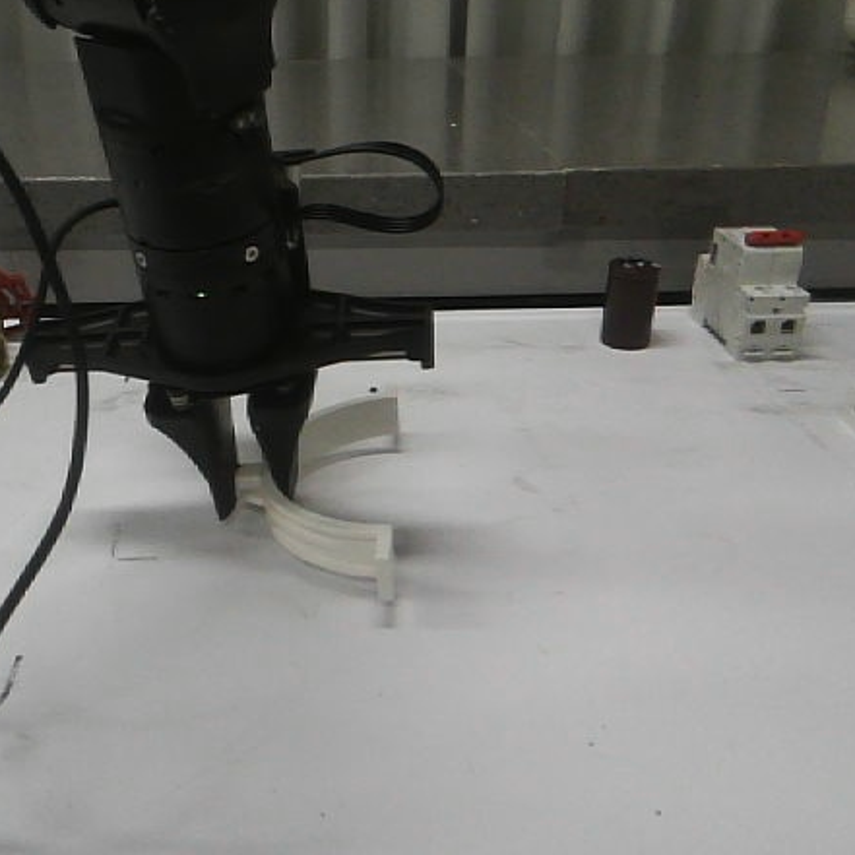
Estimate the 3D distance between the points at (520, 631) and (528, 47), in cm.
109.1
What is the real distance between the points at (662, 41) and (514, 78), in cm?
18.8
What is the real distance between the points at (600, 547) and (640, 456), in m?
0.088
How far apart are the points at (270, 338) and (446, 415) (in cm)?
19.2
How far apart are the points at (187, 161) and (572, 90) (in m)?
1.039
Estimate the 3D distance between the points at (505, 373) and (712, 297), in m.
0.150
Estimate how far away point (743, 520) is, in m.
0.423
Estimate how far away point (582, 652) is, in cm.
34.8
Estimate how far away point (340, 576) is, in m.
0.385
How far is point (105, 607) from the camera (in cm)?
37.3
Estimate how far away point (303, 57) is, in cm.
128.1
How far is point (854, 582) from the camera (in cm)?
38.2
